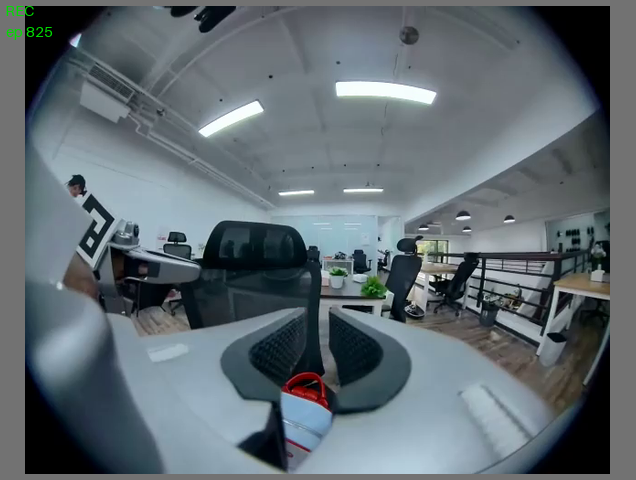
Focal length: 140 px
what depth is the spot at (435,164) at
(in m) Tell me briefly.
About 2.53 m from the camera.
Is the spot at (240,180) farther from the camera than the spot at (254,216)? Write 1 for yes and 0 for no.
0
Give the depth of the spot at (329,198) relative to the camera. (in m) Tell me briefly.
5.35 m from the camera.
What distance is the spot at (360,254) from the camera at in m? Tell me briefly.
About 4.68 m from the camera.
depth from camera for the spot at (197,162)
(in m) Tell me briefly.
About 2.19 m from the camera.
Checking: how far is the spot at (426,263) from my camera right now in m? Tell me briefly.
Its depth is about 2.54 m.
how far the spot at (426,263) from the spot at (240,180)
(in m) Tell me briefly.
Around 5.36 m.
